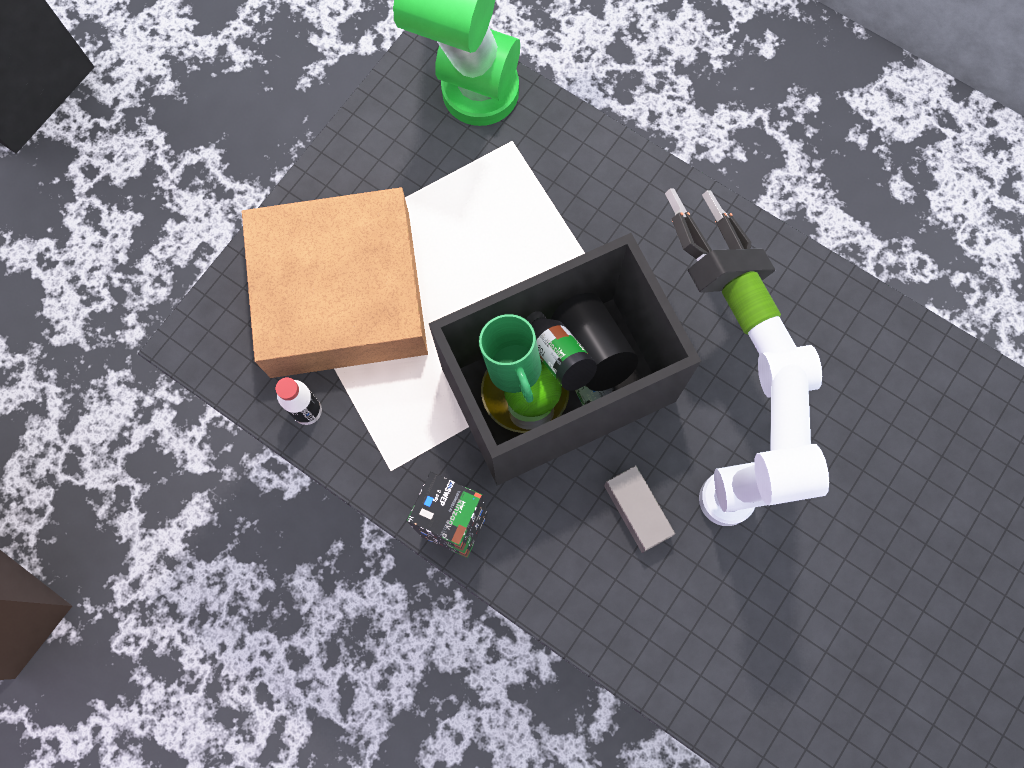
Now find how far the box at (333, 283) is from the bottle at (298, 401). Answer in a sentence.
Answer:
Going straight from the bottle at (298, 401) to the box at (333, 283) covers 0.19 meters.
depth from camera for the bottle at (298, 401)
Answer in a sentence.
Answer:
From the viewpoint of this photo, the bottle at (298, 401) is 1.38 meters away.
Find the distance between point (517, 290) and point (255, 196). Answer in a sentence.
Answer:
The vector from point (517, 290) to point (255, 196) has a length of 1.47 meters.
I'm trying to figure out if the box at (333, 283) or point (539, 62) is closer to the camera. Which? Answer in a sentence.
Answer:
Measured from the camera, the closer of the box at (333, 283) and point (539, 62) is the box at (333, 283).
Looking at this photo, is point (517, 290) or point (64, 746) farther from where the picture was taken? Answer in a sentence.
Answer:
Of point (517, 290) and point (64, 746), the one farther from the camera is point (64, 746).
